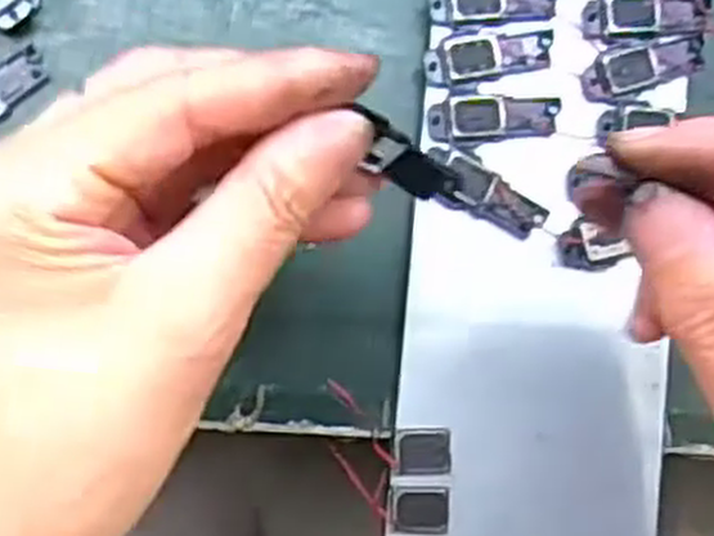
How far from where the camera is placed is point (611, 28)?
312 mm

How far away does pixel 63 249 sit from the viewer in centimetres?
20.0

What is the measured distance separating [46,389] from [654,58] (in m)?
0.21

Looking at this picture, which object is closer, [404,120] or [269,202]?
[269,202]

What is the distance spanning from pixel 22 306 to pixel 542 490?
168 mm

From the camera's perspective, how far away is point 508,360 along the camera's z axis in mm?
300

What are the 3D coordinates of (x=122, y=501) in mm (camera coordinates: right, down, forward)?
(-48, 48, 208)

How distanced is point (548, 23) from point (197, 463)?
224mm

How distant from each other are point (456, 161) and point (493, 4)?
0.165ft

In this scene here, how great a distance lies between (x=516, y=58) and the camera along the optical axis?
0.31 meters

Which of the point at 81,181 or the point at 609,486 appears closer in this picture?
the point at 81,181

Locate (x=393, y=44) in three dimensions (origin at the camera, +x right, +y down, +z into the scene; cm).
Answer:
(1.1, -6.8, 30.9)

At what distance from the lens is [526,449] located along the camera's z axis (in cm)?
30.1

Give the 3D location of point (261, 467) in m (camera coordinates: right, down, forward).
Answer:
(-0.040, 0.083, 0.423)

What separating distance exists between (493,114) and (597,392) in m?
0.09

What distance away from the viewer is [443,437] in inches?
11.72

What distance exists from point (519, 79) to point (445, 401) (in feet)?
0.33

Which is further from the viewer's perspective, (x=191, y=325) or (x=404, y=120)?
(x=404, y=120)

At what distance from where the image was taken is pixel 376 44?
30.9 cm

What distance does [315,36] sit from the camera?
1.017 feet

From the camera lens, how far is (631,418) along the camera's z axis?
301 millimetres
